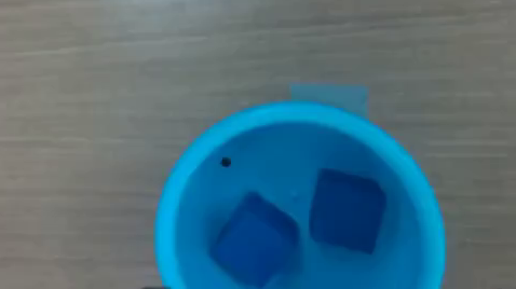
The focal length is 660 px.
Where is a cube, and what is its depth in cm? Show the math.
Location: (255, 246)
Opposite edges: (233, 278), (279, 210)
Size in pixels = √((279 - 233)² + (278 - 210)²) = 82 px
Actual size ≈ 3.6 cm
Depth = focal length · actual size / size in pixels = 660 · 3.6 / 82 = 29.0 cm
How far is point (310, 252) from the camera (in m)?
0.296
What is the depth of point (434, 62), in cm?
28.8
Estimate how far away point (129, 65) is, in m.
0.308
